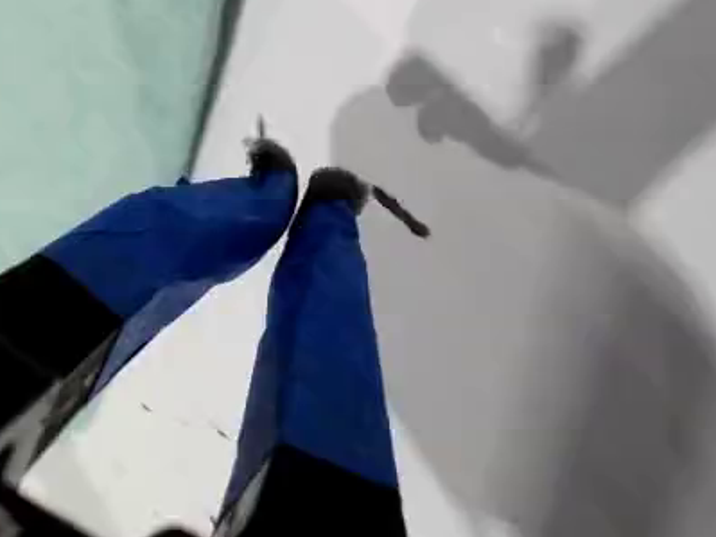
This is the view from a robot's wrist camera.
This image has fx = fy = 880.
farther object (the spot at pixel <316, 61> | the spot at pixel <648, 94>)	The spot at pixel <316, 61>
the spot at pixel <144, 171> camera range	22.0 cm
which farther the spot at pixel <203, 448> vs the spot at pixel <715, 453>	The spot at pixel <203, 448>
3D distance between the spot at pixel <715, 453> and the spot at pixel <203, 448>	13.0 cm
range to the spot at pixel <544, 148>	15.1 cm
